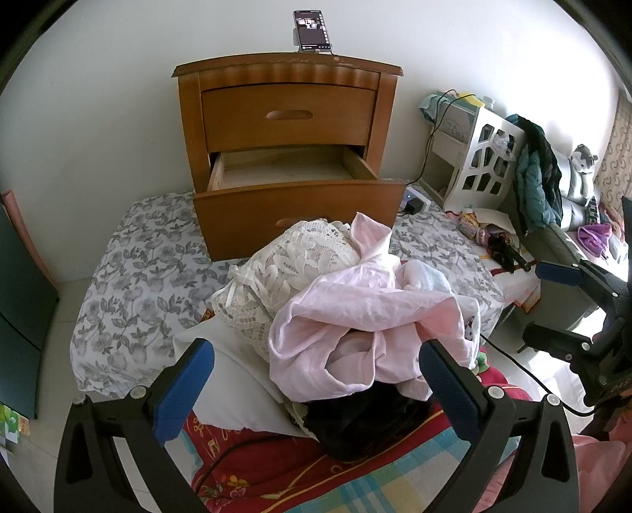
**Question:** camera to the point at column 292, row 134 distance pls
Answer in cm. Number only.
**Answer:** 48.2

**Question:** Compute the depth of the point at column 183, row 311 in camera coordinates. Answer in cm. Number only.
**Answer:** 50.2

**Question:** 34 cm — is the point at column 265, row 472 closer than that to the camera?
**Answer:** yes

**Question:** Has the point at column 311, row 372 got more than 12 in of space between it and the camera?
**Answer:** no

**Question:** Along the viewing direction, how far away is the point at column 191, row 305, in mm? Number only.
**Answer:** 516

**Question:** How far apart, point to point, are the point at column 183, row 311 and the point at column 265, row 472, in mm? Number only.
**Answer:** 430

